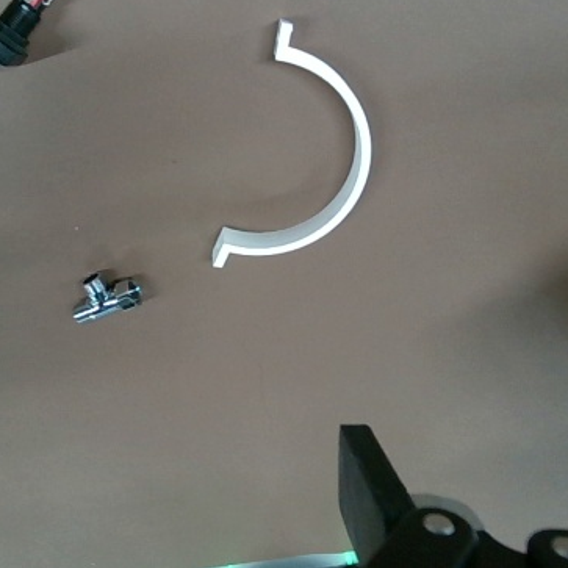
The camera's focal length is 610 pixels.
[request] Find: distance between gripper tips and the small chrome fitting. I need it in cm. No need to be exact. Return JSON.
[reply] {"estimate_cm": 35}
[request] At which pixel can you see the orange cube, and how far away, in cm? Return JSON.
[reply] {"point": null, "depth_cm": null}
